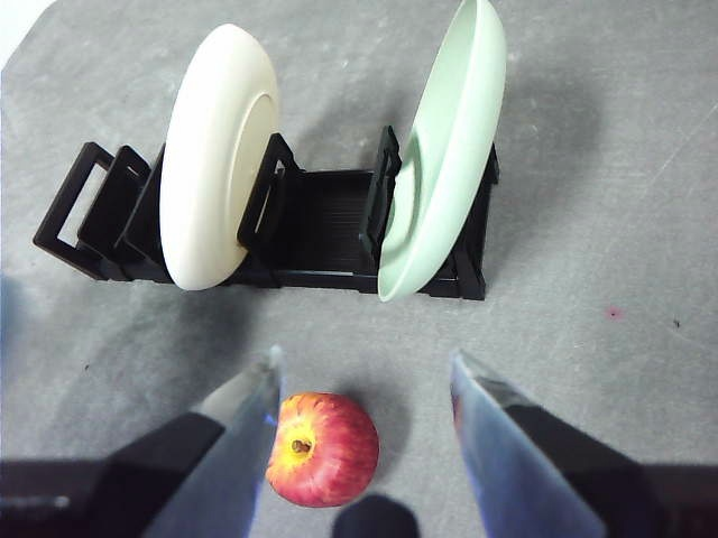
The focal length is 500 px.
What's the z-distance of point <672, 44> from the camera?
Around 0.423 meters.
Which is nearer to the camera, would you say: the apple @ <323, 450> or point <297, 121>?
The apple @ <323, 450>.
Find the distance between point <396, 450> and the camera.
Around 0.348 meters.
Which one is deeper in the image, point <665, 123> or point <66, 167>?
Point <66, 167>.
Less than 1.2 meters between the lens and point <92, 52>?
Yes.
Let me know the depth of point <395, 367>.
Around 0.375 meters.
